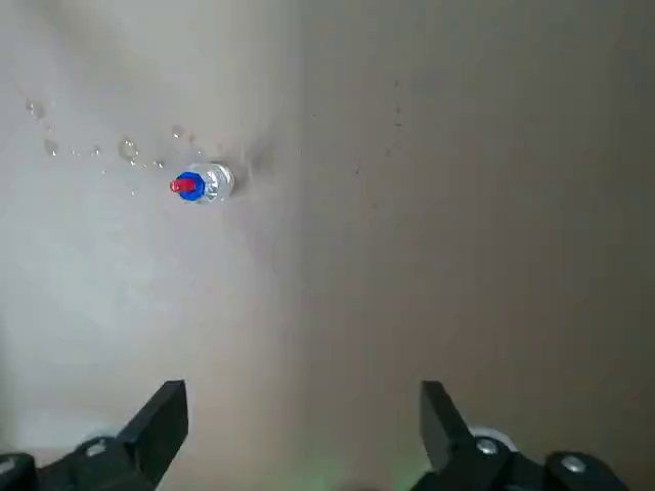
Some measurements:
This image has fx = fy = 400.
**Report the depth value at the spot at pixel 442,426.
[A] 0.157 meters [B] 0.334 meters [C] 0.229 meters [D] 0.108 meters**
D

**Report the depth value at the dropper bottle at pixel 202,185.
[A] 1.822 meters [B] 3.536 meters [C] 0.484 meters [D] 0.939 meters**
C

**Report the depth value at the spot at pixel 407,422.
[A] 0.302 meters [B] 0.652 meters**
B

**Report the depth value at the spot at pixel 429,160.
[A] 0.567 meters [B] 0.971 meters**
A

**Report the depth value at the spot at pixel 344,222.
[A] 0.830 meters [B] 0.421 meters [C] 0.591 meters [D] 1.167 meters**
C

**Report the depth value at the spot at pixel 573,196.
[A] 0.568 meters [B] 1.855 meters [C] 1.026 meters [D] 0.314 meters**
A

